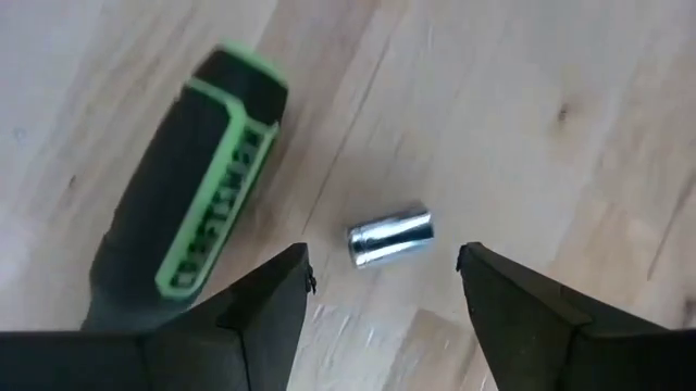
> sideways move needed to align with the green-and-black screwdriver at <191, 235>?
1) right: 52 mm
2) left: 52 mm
2
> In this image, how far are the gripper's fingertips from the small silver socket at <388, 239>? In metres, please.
0.012 m.
